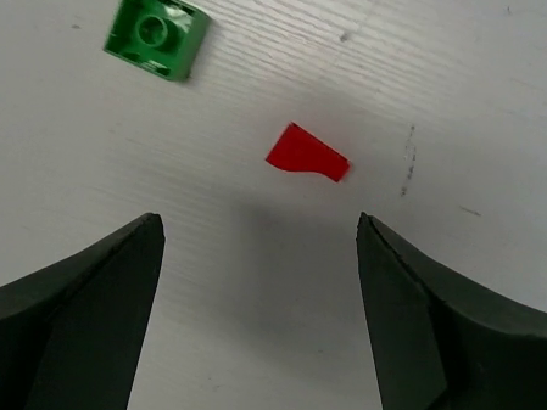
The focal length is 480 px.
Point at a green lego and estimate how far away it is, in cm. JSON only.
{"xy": [158, 32], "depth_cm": 20.5}
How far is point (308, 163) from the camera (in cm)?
20.7
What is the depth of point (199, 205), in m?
0.228
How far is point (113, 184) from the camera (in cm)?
23.0
